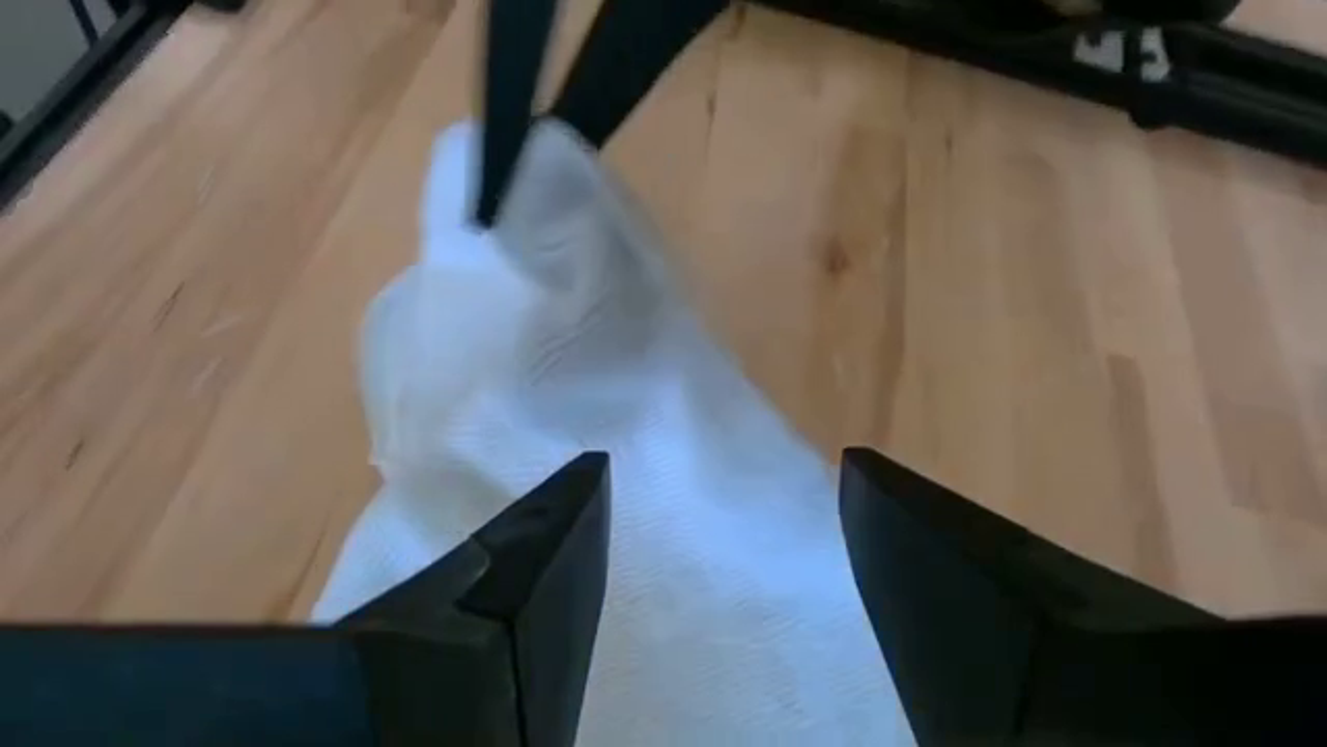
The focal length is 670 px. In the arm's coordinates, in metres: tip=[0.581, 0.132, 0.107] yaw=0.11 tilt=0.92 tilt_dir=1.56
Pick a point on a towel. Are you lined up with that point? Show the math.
Towel: at (542, 353)
Going straight down, the gripper lands at: (641, 621)
Offset right in the picture ≈ -0.037 m
Offset up in the picture ≈ 0.083 m
Picture right, in the arm's axes = (cos(yaw), sin(yaw)) = (cos(0.11), sin(0.11)) = (0.994, 0.110)
Picture up, in the arm's axes = (-sin(yaw), cos(yaw)) = (-0.110, 0.994)
Move = offset right × picture right + offset up × picture up = -0.037 × (0.994, 0.110) + 0.083 × (-0.110, 0.994) = (-0.046, 0.078) m
New position = tip + move = (0.581, 0.132) + (-0.046, 0.078) = (0.535, 0.210) m
Distance to move = √((-0.046)² + 0.078²) = 0.091 m
Lined up (within 0.02 m)? 0.091 ≥ 0.02, so no
